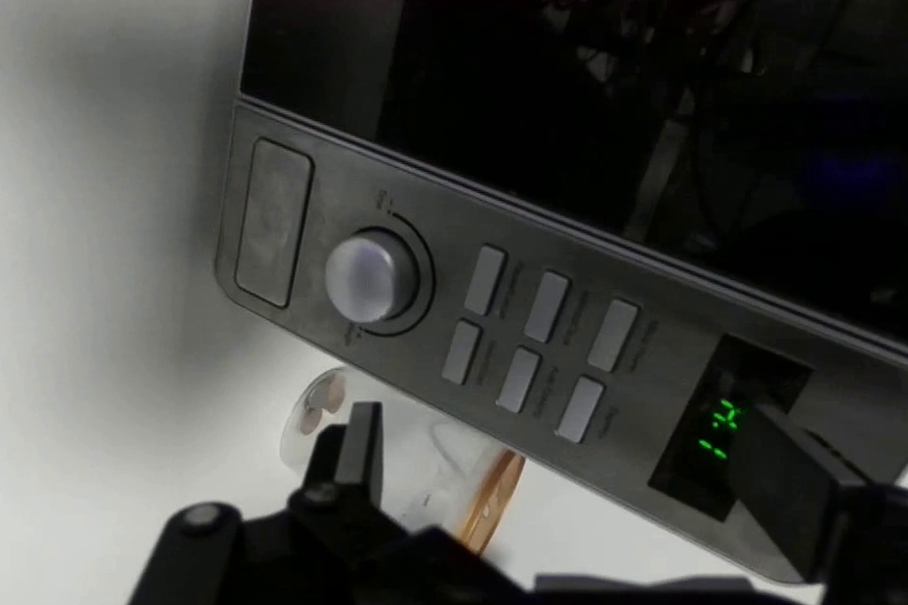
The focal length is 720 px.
real length of the flat key at <274, 222>: 0.058 m
the display at <712, 430> distance from viewpoint: 0.205 m
width (the round knob at <367, 279>): 0.032 m
the flat key at <274, 222> to the round knob at <367, 279> straight line: 0.050 m
